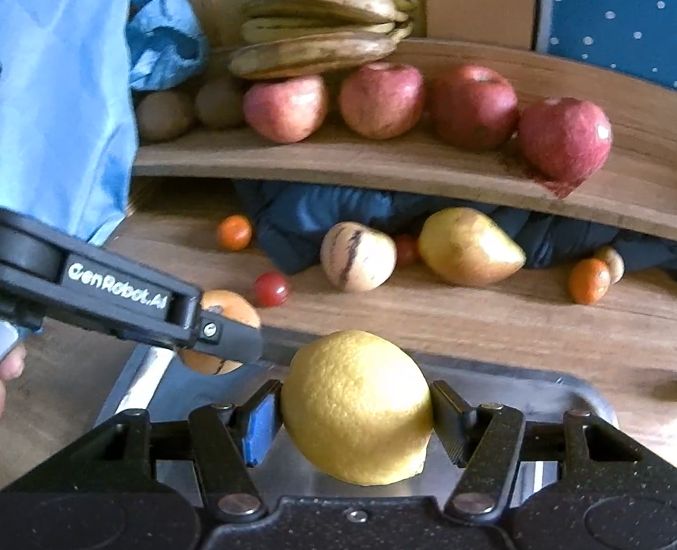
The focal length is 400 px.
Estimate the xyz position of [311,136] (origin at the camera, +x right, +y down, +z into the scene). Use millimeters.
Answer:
(-23, -113, 312)

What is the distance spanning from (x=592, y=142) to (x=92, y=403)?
38.2 cm

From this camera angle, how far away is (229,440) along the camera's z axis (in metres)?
0.075

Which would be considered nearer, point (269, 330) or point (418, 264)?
point (269, 330)

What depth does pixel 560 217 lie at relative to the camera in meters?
0.256

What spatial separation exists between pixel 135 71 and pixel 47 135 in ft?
0.323

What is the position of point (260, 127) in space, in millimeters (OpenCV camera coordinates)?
(-61, -113, 288)

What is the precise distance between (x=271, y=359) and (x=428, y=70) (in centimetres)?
25.1

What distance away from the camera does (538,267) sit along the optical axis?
27.8cm

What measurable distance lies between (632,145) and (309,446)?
350 millimetres

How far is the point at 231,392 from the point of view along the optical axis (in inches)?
9.19

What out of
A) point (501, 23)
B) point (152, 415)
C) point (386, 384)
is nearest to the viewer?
point (386, 384)

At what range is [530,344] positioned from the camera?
23.7 cm

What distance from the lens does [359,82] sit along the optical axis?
26.5cm

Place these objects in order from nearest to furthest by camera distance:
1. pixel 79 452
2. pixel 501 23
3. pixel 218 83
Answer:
pixel 79 452 → pixel 501 23 → pixel 218 83

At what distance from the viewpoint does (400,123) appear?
27.6cm

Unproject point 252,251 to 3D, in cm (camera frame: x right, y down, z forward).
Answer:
(-7.1, -2.0, 32.3)

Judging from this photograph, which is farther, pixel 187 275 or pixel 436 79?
pixel 187 275

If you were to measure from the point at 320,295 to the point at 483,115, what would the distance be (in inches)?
6.76

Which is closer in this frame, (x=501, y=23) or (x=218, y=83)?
(x=501, y=23)

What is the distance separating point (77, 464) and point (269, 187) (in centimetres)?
28.2

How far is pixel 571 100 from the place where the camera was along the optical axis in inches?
8.67

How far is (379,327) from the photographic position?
0.261 meters
